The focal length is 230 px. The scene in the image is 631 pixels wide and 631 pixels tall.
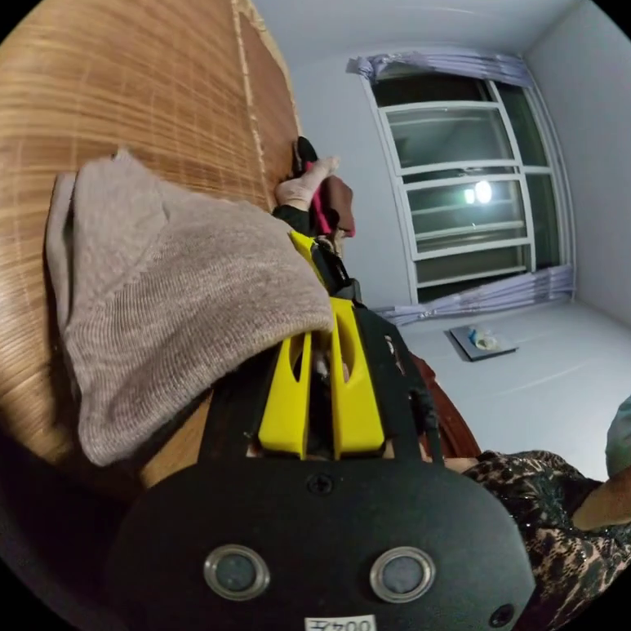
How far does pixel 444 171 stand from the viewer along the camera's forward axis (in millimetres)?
1962

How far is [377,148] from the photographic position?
196.6cm

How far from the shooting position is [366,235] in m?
2.28

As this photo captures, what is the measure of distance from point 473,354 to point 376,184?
73.96 inches

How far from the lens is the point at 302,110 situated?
1.91 meters

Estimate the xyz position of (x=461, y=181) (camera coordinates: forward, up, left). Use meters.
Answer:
(1.945, 1.449, -1.594)

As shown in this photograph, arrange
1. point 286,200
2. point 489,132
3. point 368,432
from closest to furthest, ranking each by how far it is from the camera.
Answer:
point 368,432 < point 286,200 < point 489,132

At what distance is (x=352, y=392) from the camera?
0.08 meters

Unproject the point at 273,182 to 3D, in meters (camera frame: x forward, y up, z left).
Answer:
(0.707, 0.456, 0.146)

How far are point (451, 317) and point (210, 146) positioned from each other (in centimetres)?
253.6

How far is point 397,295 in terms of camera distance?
2418 mm

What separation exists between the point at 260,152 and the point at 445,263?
2.32 meters

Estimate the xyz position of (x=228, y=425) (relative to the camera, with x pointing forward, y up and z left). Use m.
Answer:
(0.065, -0.035, 0.028)

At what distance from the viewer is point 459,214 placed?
6.835 ft

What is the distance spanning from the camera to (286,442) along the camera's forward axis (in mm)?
63

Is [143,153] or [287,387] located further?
[143,153]

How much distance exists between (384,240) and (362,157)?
0.92 m

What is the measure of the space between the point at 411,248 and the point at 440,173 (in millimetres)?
925

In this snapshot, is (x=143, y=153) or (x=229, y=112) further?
(x=229, y=112)

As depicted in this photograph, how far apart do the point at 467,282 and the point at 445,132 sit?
1.73 meters

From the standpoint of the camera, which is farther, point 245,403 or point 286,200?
point 286,200

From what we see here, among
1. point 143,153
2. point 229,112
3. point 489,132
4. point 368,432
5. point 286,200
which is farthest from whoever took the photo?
point 489,132

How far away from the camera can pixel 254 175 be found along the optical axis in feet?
1.85
